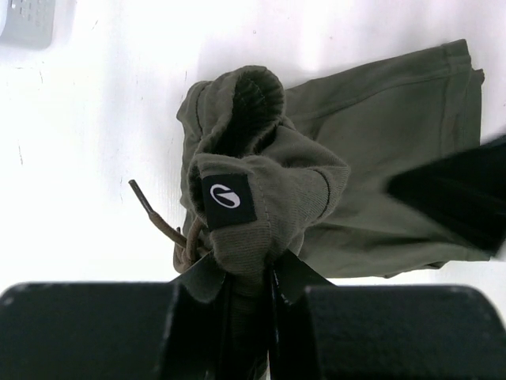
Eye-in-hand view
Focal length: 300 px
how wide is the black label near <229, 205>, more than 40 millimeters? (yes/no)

No.

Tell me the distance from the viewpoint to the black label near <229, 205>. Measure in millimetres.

~96 millimeters.

